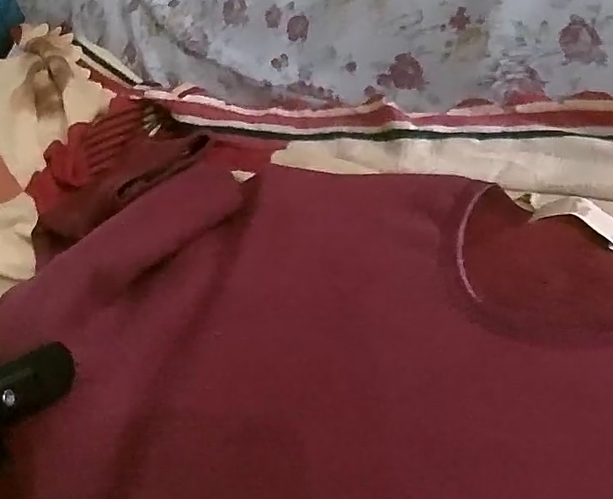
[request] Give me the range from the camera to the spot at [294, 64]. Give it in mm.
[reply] 371 mm.
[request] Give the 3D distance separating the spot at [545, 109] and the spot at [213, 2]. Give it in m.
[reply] 0.283 m.
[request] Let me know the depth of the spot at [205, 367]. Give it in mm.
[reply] 179 mm.
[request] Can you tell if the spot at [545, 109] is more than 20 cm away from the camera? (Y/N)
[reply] Y.
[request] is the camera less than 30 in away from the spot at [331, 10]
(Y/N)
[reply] Y.
